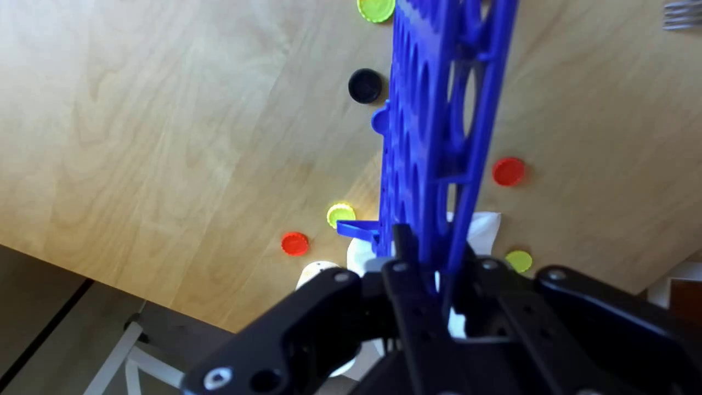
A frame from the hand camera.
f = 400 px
(1) Which of pixel (623, 144) and pixel (98, 298) is at the front, depth-wise?
Solution: pixel (623, 144)
(2) Which of pixel (115, 146) and pixel (70, 354) is at the front, depth-wise?
Solution: pixel (115, 146)
(3) Pixel (619, 234) — depth? (Unit: m)
Solution: 0.452 m
(4) Let me know whether pixel (624, 289) is farther from the camera than 0.7 m.
Solution: nope
(5) What distance is pixel (631, 214) from the camera at? (Unit: m)
Solution: 0.437 m
